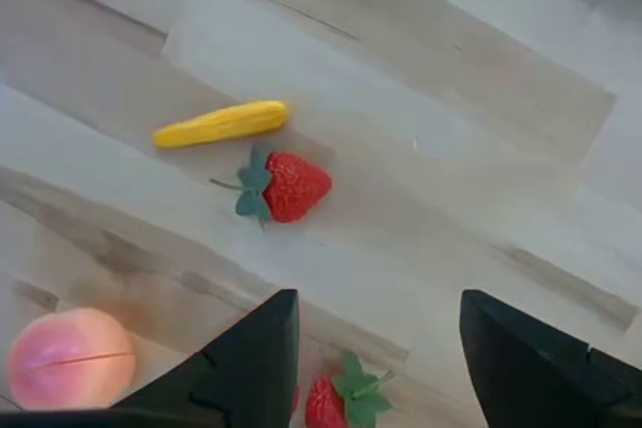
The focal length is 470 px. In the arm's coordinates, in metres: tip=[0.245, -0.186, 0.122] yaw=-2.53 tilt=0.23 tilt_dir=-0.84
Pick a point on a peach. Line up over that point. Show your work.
Peach: pixel (69, 360)
Going straight down, the gripper lands at: (375, 234)
Error right in the picture: about -0.135 m
Error up in the picture: about -0.052 m
Picture right, in the arm's axes = (cos(yaw), sin(yaw)) = (cos(-2.53), sin(-2.53)) = (-0.819, -0.574)
Picture up, in the arm's axes = (-sin(yaw), cos(yaw)) = (0.574, -0.819)
Move = error right * picture right + error up * picture up = -0.135 * (-0.819, -0.574) + (-0.052) * (0.574, -0.819) = (0.081, 0.120) m
New position = tip + move = (0.245, -0.186) + (0.081, 0.120) = (0.326, -0.066) m
Distance to move = sqrt(0.081^2 + 0.120^2) = 0.145 m
Already lined up (within 0.02 m)? 0.145 >= 0.02, so no
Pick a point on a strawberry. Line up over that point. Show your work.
Strawberry: pixel (285, 185)
Going straight down, the gripper lands at: (375, 234)
Error right in the picture: about -0.040 m
Error up in the picture: about 0.025 m
Picture right, in the arm's axes = (cos(yaw), sin(yaw)) = (cos(-2.53), sin(-2.53)) = (-0.819, -0.574)
Picture up, in the arm's axes = (-sin(yaw), cos(yaw)) = (0.574, -0.819)
Move = error right * picture right + error up * picture up = -0.040 * (-0.819, -0.574) + 0.025 * (0.574, -0.819) = (0.047, 0.002) m
New position = tip + move = (0.245, -0.186) + (0.047, 0.002) = (0.292, -0.184) m
Distance to move = sqrt(0.047^2 + 0.002^2) = 0.047 m
Already lined up (within 0.02 m)? 0.047 >= 0.02, so no
